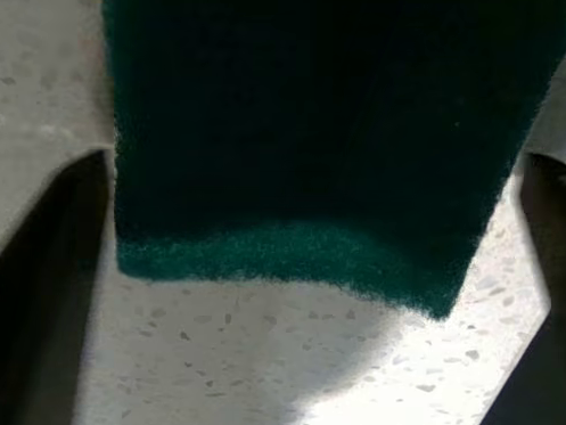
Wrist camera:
- Estimate the real-world distance between point [253, 373] and point [208, 402].
- 2.3 cm
- What distance is point [361, 332] from the camera at?
- 17.7 cm
- What depth would a depth sensor at the camera report for point [404, 364]?
- 18.6 cm
- Point [150, 244] — depth?
- 12.1 cm
- How far away does point [461, 409] sit from the point where this was shot?
- 20.2 cm
- please estimate depth for point [256, 413]
- 21.2 cm
- How far away from the viewer does point [253, 373] sit?
- 19.5 cm
